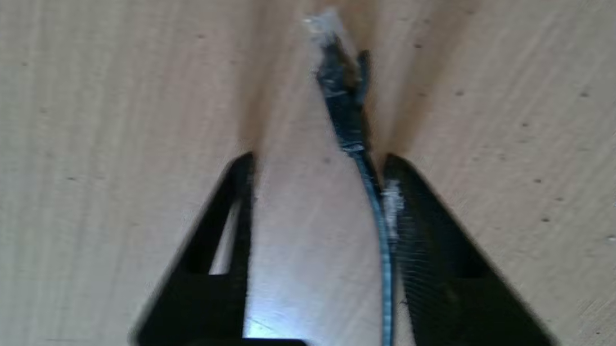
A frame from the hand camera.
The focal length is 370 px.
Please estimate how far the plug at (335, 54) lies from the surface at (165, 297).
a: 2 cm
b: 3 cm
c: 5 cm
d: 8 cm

d

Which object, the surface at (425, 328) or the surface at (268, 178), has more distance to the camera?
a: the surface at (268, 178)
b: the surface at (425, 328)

a

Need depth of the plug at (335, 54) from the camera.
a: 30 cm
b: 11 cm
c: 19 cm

b

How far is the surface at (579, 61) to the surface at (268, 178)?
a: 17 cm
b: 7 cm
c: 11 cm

c

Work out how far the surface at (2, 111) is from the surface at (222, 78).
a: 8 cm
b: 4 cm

a

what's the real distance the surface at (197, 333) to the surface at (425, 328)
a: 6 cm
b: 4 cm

a

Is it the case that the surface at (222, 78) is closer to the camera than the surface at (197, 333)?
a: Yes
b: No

b

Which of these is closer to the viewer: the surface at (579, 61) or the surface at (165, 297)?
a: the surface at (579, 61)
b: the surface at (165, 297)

b

